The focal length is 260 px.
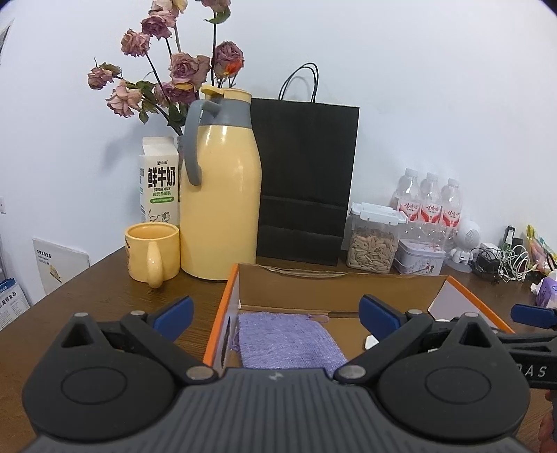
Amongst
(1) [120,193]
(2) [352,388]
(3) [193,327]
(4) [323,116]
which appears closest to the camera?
(2) [352,388]

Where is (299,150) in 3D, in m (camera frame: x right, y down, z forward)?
(0.044, -0.164, 0.496)

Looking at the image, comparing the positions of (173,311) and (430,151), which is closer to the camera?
(173,311)

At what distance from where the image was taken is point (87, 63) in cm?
56.7

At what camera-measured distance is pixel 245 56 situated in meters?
0.54

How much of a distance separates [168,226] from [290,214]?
0.24m

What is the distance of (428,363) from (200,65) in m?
0.50

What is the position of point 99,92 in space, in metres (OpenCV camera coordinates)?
(-0.570, -0.451, 0.596)

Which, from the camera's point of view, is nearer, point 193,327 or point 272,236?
point 193,327

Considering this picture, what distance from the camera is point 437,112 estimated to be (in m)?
0.53

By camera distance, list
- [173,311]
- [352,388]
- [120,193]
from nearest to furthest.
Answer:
1. [352,388]
2. [173,311]
3. [120,193]

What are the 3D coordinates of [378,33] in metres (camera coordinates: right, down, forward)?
(0.260, -0.511, 0.482)

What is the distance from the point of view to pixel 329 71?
53.4cm

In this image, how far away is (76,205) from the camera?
0.71 metres

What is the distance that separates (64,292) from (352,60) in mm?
766

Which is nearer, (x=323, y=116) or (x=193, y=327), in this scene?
(x=193, y=327)

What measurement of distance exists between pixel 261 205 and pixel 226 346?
34.4 cm

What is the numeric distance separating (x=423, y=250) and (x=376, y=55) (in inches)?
19.08

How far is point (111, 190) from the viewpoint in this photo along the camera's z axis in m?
0.68

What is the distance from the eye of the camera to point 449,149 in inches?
21.52

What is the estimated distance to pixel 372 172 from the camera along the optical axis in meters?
0.59

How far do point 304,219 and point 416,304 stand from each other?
0.28 meters

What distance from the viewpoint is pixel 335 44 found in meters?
0.51
